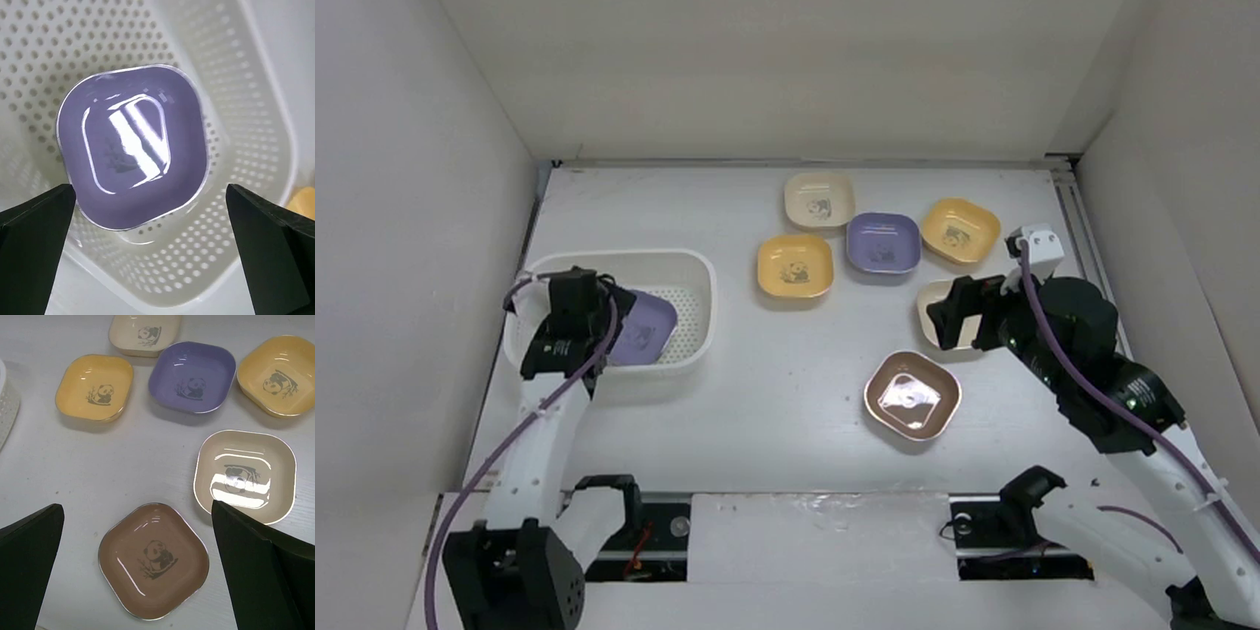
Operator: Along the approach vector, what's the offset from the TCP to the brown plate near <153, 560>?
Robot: approx. 7.4 centimeters
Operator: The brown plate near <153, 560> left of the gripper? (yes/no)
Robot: no
